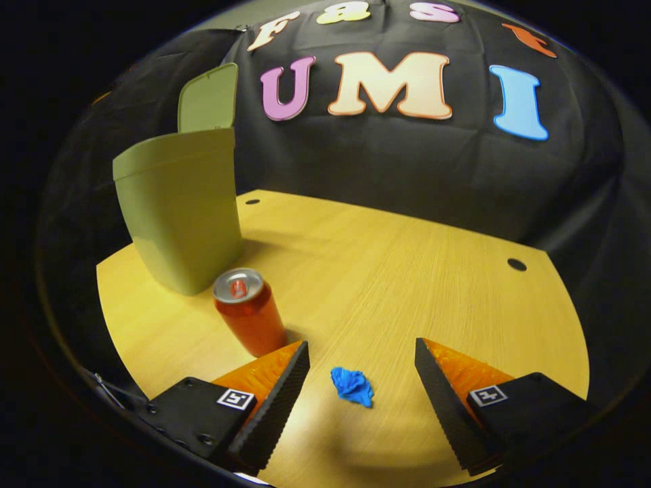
Tell me how far it is between the spot at pixel 285,296 and the spot at pixel 459,322. (Unit: centimeters) Digits only.

28.6

Which is at less depth: the spot at pixel 460,271 or the spot at pixel 275,150?

spot at pixel 460,271

please estimate depth for the spot at pixel 195,248
(Unit: centimeters) Digits only.

32.7

Of the spot at pixel 459,322 and the spot at pixel 509,221, which has the smaller depth?

spot at pixel 459,322

how far apart the spot at pixel 460,271 and the spot at pixel 195,248
(Unit: centimeters) Digits only.

51.3

How far off is the spot at pixel 285,296 from whoever took this picture? (Unit: centimeters) Digits only.

34.7

is the camera less than 12 centimeters away from the spot at pixel 446,318
(yes/no)

no

